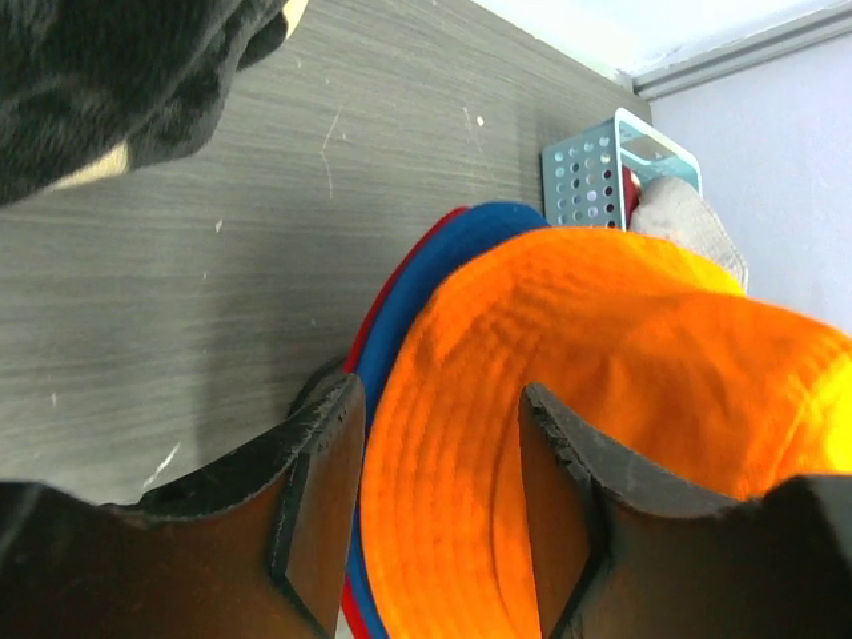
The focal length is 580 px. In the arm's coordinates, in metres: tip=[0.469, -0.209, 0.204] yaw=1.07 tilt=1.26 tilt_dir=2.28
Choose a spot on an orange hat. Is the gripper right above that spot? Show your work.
Orange hat: pixel (735, 389)
Going straight down, the gripper lands at: (153, 418)
Gap right in the image ≈ 0.061 m
Gap up in the image ≈ 0.001 m
Image right, in the arm's axes = (cos(yaw), sin(yaw)) = (cos(1.07), sin(1.07)) = (0.480, 0.877)
Image up, in the arm's axes = (-sin(yaw), cos(yaw)) = (-0.877, 0.480)
Move = gap right · image right + gap up · image up = 0.061 · (0.480, 0.877) + 0.001 · (-0.877, 0.480) = (0.028, 0.054) m
Goal = tip + move = (0.469, -0.209) + (0.028, 0.054) = (0.497, -0.155) m
Distance to move = √(0.028² + 0.054²) = 0.061 m
Lined up (within 0.02 m)? 0.061 ≥ 0.02, so no
